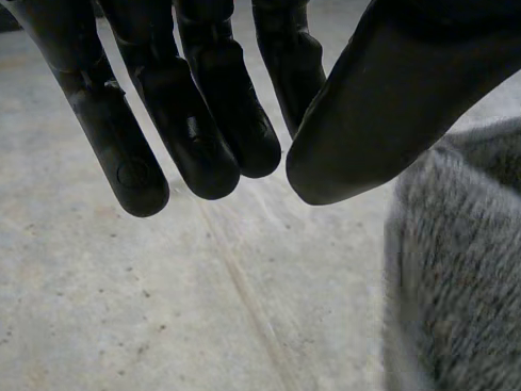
- At what distance from the camera does point (35, 332) appear? No need to be exact.
- Approximately 60 centimeters
- Check: point (15, 365) nearer than 29 centimeters to camera? (Y/N)
- N
- So how far is point (152, 329) from point (288, 352)? No need to be exact.
- Approximately 20 centimeters
- Can you estimate how far point (35, 332) is from point (193, 361)? No need to be exact.
- Approximately 24 centimeters
- What's the camera depth reading for point (152, 329)? No need to be exact.
- Approximately 60 centimeters
- Point (50, 86) is how far from the camera? No need to be exact.
- Approximately 105 centimeters
